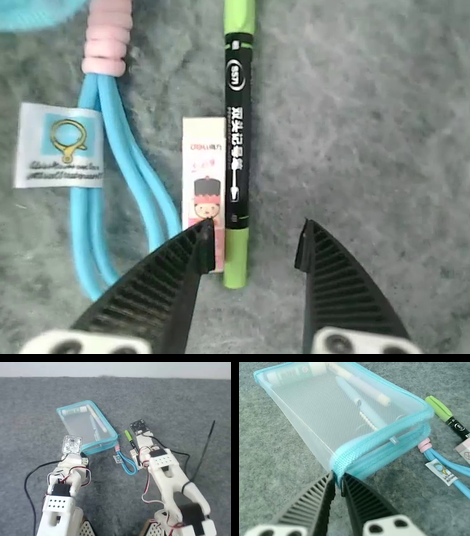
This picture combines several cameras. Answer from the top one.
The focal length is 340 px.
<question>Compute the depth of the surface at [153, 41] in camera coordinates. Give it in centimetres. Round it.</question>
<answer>13</answer>
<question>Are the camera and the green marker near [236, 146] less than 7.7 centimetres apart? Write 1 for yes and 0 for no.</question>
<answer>0</answer>
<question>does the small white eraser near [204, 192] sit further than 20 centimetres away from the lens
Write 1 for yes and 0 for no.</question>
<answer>0</answer>
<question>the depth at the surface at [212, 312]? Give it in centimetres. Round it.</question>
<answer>15</answer>
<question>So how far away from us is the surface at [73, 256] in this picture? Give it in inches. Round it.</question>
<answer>6</answer>
